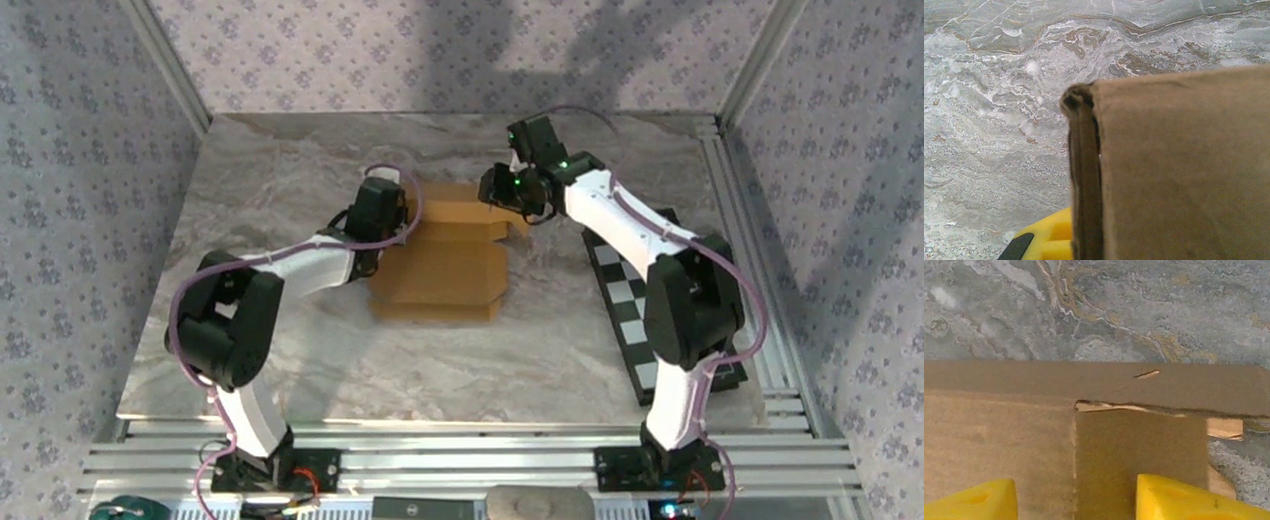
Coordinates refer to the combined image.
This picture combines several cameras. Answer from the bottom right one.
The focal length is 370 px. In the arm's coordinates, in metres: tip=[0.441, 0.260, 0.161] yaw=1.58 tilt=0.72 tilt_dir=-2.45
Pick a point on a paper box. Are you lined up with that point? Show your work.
Paper box: pixel (1076, 468)
Spot straight below the gripper: (1076, 494)
Gap right in the image ≈ 0.001 m
Gap up in the image ≈ 0.007 m
Image right, in the arm's axes = (cos(yaw), sin(yaw)) = (cos(1.58), sin(1.58)) = (-0.009, 1.000)
Image up, in the arm's axes = (-sin(yaw), cos(yaw)) = (-1.000, -0.009)
Move = gap right × image right + gap up × image up = 0.001 × (-0.009, 1.000) + 0.007 × (-1.000, -0.009) = (-0.007, 0.001) m
Goal = tip + move = (0.441, 0.260) + (-0.007, 0.001) = (0.434, 0.261) m
Length of the move = √((-0.007)² + 0.001²) = 0.007 m
Lined up (within 0.02 m)? 0.007 < 0.02, so yes
